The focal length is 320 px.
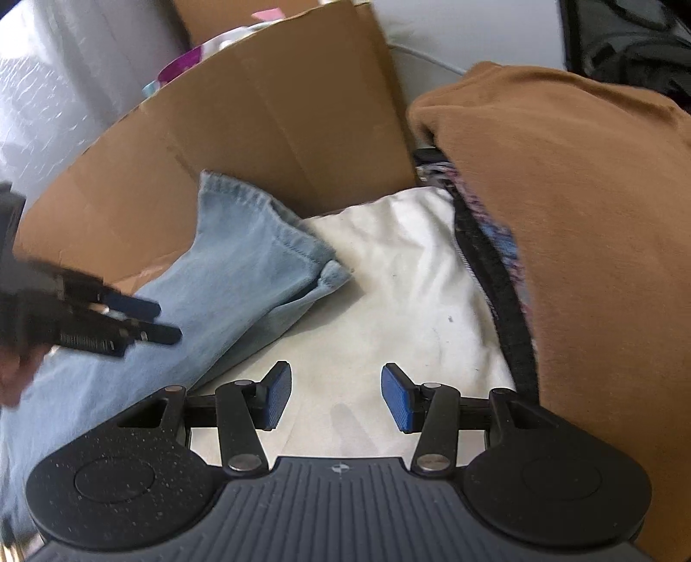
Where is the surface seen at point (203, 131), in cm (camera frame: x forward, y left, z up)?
(26.8, 14.4, 16.6)

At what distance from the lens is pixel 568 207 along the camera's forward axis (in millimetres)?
92

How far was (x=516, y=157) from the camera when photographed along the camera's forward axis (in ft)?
0.337

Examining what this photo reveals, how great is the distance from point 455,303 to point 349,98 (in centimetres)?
19.7

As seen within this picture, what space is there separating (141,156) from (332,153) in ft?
0.740

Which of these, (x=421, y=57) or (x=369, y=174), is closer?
(x=421, y=57)

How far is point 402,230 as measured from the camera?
283 millimetres

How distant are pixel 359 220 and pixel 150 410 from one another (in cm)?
25.9

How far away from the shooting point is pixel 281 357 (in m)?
0.249

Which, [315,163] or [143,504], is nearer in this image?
[143,504]

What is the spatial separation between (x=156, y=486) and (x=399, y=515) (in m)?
0.044

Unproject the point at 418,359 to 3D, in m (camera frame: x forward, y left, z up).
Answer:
(0.206, -0.048, -0.043)

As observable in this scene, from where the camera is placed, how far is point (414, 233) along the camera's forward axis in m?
0.275

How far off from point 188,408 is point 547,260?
0.120m

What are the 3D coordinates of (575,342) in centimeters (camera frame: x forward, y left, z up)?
(7.9, -7.1, -1.4)

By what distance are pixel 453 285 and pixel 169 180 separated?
330 mm

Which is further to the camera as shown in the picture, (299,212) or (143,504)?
(299,212)

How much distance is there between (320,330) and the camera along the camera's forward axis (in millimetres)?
250

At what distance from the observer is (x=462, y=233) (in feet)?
0.698

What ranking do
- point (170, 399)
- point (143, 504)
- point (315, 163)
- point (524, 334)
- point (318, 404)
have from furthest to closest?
point (315, 163)
point (318, 404)
point (524, 334)
point (170, 399)
point (143, 504)

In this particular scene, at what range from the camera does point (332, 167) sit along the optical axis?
0.313 m

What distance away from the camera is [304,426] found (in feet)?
0.687

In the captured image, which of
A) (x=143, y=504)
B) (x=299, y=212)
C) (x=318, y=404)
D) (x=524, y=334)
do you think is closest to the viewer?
(x=143, y=504)
